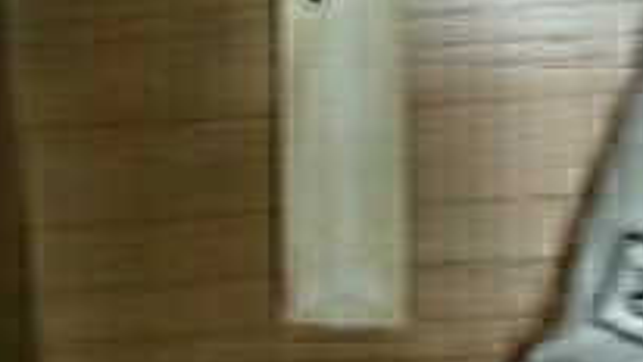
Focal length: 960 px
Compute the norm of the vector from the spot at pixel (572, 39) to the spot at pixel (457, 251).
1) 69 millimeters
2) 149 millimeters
1
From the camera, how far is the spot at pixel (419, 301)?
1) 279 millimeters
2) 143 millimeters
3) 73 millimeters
1
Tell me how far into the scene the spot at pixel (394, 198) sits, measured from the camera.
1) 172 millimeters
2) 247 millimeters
2
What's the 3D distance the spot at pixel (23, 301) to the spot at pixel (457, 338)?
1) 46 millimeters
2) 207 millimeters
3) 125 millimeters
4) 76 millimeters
3
